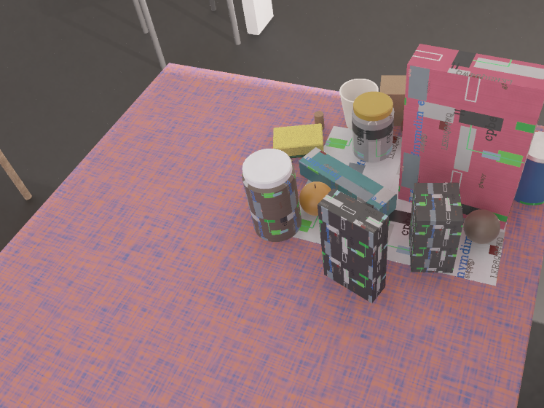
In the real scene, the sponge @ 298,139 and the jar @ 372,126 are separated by 16.3 cm, point to point.
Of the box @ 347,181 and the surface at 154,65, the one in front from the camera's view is the box @ 347,181.
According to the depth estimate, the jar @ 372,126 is 98.7 cm from the camera.
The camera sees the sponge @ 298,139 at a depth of 108.7 cm.
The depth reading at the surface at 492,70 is 74.7 cm.
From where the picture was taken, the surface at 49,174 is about 222.1 cm away.
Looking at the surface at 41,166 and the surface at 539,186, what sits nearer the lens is the surface at 539,186.
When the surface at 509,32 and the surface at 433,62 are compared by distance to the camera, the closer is the surface at 433,62.
